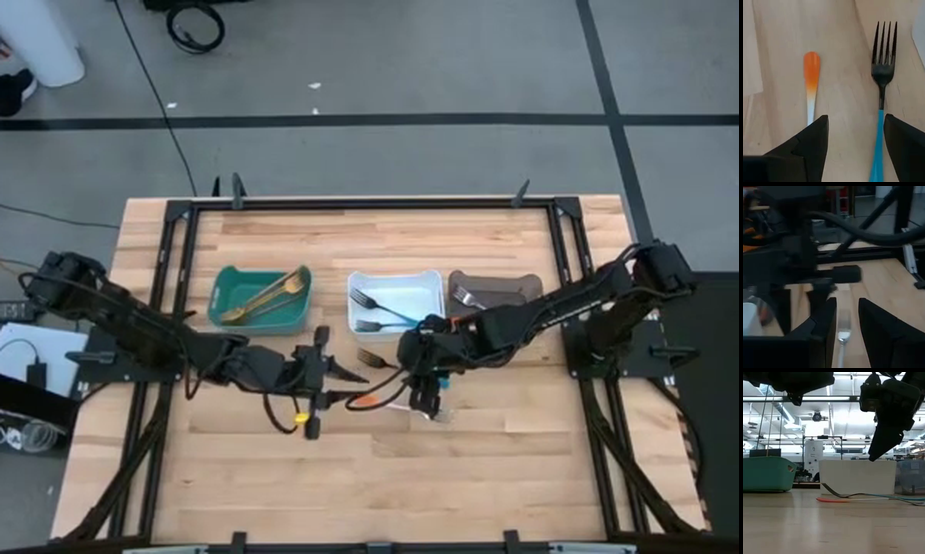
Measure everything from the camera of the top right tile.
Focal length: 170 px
* **the surface at 798,144 vs the blue-handled fork at pixel 882,91 nearer camera:** The surface at 798,144.
* **sensor-to-surface at 751,35 distance:** 23 cm.
* **distance from camera to the orange-tipped utensil at pixel 811,80:** 20 cm.
